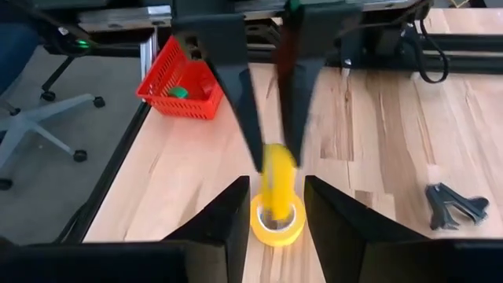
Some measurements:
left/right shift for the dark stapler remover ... Right by 20.7 cm.
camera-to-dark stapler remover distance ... 27.4 cm.
